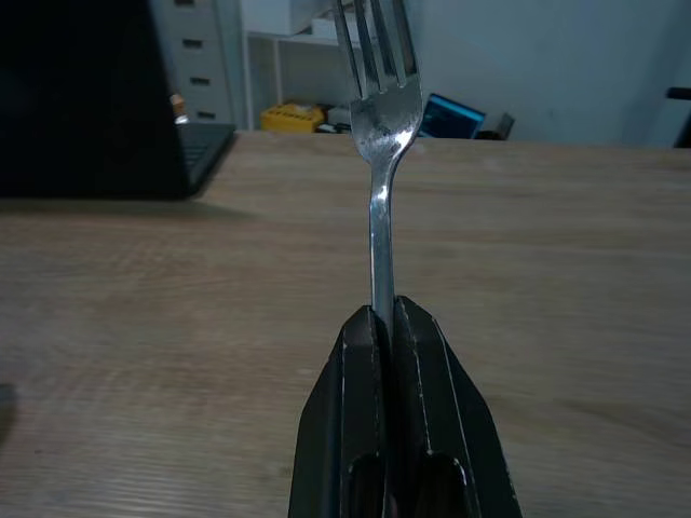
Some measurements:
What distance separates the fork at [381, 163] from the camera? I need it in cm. approx. 12.4 cm
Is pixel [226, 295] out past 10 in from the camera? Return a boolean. true
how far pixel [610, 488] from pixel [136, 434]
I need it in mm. approx. 232 mm
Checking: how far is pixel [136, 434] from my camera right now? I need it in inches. approx. 8.8 in
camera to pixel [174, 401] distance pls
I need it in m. approx. 0.240 m
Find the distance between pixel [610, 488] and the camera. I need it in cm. approx. 20.5 cm
